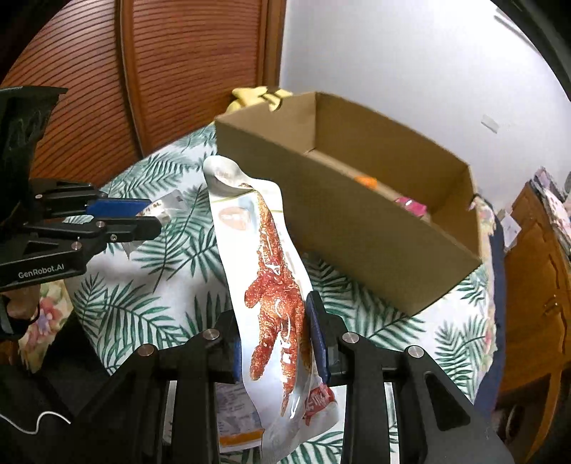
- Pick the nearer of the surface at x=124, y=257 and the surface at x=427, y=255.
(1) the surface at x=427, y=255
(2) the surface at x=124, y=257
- 1
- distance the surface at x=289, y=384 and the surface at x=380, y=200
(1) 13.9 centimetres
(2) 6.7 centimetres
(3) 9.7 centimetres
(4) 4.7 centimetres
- 1
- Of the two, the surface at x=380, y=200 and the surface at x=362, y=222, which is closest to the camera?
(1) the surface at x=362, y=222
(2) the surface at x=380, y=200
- 2
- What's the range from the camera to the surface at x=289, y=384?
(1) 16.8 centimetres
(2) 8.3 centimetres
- 2
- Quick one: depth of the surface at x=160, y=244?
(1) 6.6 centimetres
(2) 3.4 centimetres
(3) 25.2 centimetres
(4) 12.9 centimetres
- 3
